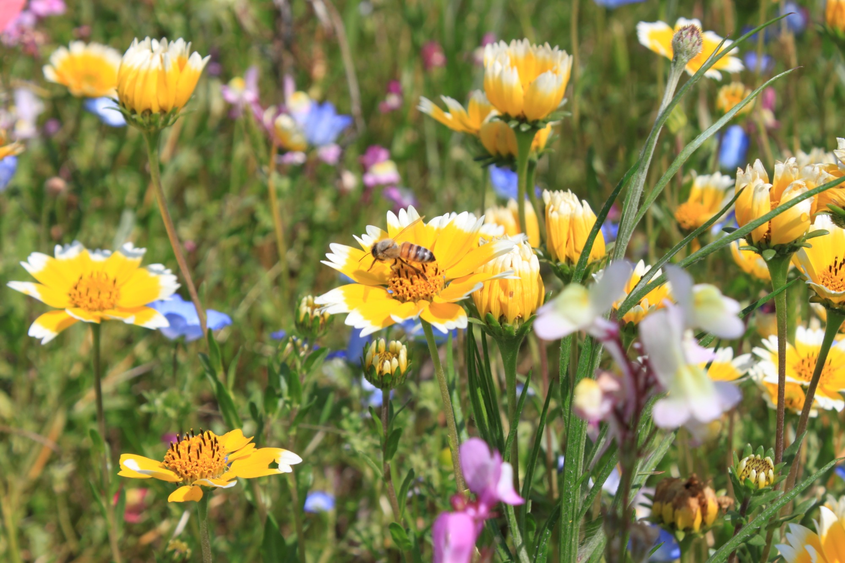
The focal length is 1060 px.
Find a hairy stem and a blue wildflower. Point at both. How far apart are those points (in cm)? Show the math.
Hairy stem: at (169, 224), depth ≈ 20.3 cm
Blue wildflower: at (186, 319), depth ≈ 25.2 cm
Difference in the image plane ≈ 2.1 cm
Depth difference = 25.2 - 20.3 = 4.9 cm
Distance = √(difference in the image plane² + depth difference²) = √(2.1² + 4.9²) = 5.3 cm
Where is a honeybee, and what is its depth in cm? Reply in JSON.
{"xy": [401, 251], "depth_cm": 18.7}
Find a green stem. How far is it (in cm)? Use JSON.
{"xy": [780, 311], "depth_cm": 18.0}
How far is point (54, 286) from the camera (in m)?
0.226
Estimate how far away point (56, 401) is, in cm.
29.7
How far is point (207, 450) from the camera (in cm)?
18.1
